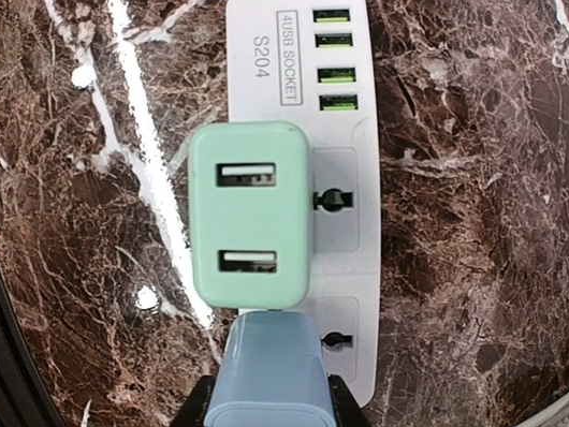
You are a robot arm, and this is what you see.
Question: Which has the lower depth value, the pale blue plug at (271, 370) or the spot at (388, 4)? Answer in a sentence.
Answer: Between the pale blue plug at (271, 370) and the spot at (388, 4), the one closer to the camera is the pale blue plug at (271, 370).

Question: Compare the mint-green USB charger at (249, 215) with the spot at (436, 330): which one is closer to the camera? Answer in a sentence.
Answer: Of the mint-green USB charger at (249, 215) and the spot at (436, 330), nearest the camera position is the mint-green USB charger at (249, 215).

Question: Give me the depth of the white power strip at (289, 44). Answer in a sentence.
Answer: The z-distance from the camera to the white power strip at (289, 44) is 4in.

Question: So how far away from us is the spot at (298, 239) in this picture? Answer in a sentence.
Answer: The image puts the spot at (298, 239) at a depth of 3in.

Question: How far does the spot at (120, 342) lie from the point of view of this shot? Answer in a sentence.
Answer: Along the camera's viewing axis, the spot at (120, 342) is 6in out.

